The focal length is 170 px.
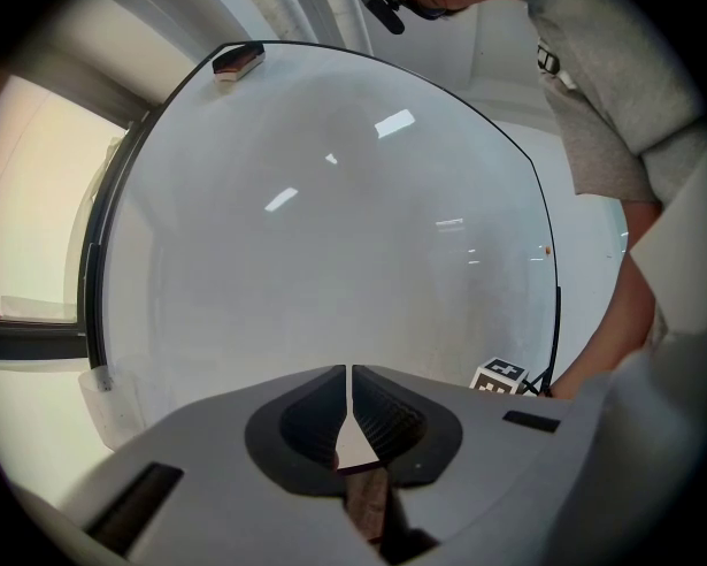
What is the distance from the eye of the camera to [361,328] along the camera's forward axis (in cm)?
20.3

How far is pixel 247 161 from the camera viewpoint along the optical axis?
0.171m

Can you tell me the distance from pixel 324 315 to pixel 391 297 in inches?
3.41

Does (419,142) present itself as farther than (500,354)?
No

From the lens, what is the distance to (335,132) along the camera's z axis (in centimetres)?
20.3

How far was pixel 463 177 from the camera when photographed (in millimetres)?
273

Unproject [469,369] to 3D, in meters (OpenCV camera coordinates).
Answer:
(0.209, 0.158, 0.260)

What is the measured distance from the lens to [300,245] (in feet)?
0.616

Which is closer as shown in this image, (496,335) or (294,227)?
(294,227)

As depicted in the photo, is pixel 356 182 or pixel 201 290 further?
pixel 356 182

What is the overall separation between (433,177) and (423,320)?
23.4 cm

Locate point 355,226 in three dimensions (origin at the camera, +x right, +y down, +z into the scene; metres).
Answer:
(0.003, -0.070, 0.207)

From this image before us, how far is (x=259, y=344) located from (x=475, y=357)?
345 millimetres

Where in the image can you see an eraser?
[237, 62]

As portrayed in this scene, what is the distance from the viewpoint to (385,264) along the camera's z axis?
21.7 centimetres

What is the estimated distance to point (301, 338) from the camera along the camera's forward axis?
0.603 ft

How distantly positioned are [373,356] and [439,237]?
19.7 cm

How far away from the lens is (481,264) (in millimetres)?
272
